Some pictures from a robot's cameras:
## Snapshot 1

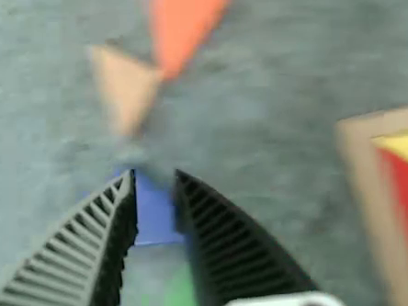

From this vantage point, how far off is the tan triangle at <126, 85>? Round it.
Seen from the camera, the tan triangle at <126, 85> lies at a depth of 17 cm.
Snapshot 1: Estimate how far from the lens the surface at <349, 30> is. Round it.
The surface at <349, 30> has a depth from the camera of 18 cm.
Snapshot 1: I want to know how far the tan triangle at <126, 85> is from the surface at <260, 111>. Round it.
The distance of the tan triangle at <126, 85> from the surface at <260, 111> is about 6 cm.
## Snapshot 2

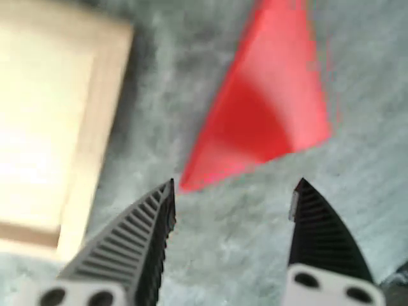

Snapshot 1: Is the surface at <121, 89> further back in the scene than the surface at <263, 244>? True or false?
true
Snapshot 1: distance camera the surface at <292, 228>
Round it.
The estimated depth of the surface at <292, 228> from the camera is 17 cm.
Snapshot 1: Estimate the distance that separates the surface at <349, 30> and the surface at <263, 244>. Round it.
The actual distance between the surface at <349, 30> and the surface at <263, 244> is close to 11 cm.
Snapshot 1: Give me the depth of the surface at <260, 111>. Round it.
From the lens, the surface at <260, 111> is about 17 cm away.
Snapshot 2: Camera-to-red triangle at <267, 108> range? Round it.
The distance from the camera to the red triangle at <267, 108> comes out to 11 cm.
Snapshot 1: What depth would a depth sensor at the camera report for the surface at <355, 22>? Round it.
The distance from the camera to the surface at <355, 22> is 18 cm.
